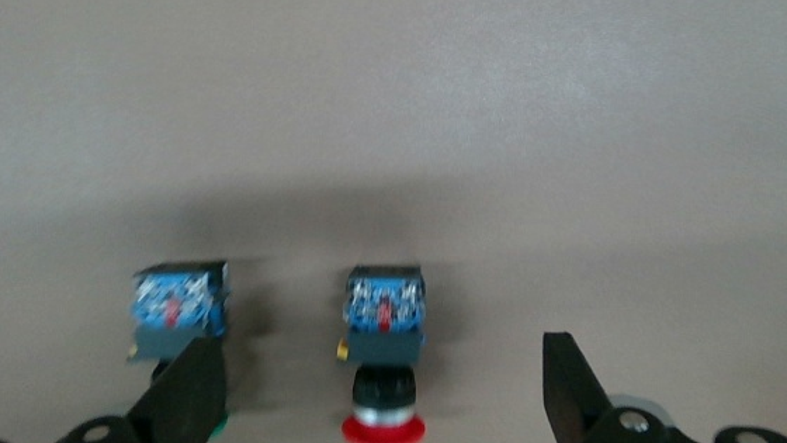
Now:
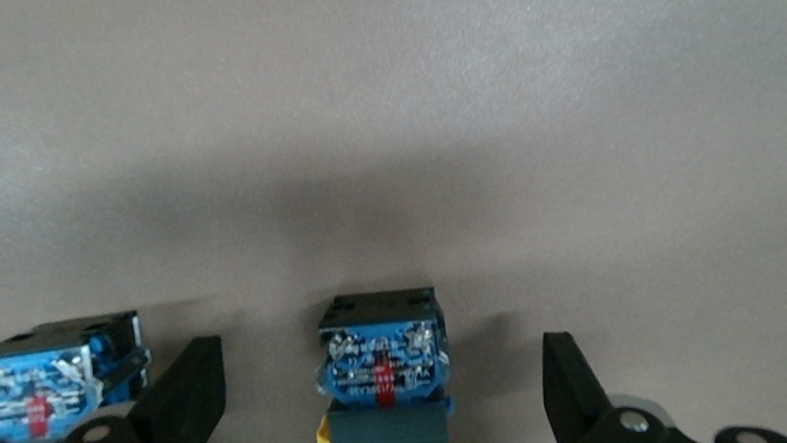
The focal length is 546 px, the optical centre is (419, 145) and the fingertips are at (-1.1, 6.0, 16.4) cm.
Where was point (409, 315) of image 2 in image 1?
[404, 278]
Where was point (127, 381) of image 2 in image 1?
[219, 303]
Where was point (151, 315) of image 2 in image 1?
[235, 265]
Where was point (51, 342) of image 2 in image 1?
[183, 269]
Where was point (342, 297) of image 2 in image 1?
[362, 265]
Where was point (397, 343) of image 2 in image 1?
[394, 293]
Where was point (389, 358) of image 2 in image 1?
[389, 302]
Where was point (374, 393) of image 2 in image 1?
[377, 322]
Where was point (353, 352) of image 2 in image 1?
[367, 296]
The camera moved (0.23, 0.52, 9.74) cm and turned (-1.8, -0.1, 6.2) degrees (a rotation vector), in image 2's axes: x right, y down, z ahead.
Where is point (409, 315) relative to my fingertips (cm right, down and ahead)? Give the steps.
Same point in image 1: (404, 278)
Lens distortion: small
Corrected for the turn = (404, 278) rotated by (1.8, 0.1, -6.2) degrees = (418, 261)
Parallax in y = 261 − 315 = -54 px
Pixels from centre = 261 − 145 = 116 px
Depth = (focal length × move down − pixels from centre × move ahead) / parallax = (546 × 0.52 − 116 × 9.74) / (-54) = (283.92 − 1129.84) / (-54) = -845.92 / (-54) = 15.7 cm
Right of the camera = (x − centre x) × depth / focal length = (409 − 419) × 15.7 / 546 = -0.3 cm
Down from the camera = (y − centre y) × depth / focal length = (315 − 145) × 15.7 / 546 = 4.9 cm
From the fingertips = (right, down, depth) − fingertips = (-0.3, 4.9, 15.7) − (-1.1, 6.0, 16.4) = (0.8, -1.1, -0.7) cm
Is that point where the fingertips would close? maybe
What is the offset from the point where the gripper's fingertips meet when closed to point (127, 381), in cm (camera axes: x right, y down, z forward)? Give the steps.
Same point in image 1: (219, 303)
Lens distortion: small
Corrected for the turn = (219, 303) rotated by (1.8, 0.1, -6.2) degrees = (239, 305)
Parallax in x = 239 − 127 = 112 px
Pixels from centre = 239 − 419 = -180 px
Depth = (focal length × move right − pixels from centre × move ahead) / parallax = (546 × 0.23 − (-180) × 9.74) / 112 = (125.58 − (-1753.2)) / 112 = 1878.78 / 112 = 16.8 cm
Right of the camera ≈ -9.1 cm
Down from the camera ≈ 7.4 cm
From the fingertips = (right, down, depth) − fingertips = (-9.1, 7.4, 16.8) − (-1.1, 6.0, 16.4) = (-8.0, 1.4, 0.4) cm
Is that point where the fingertips would close? no
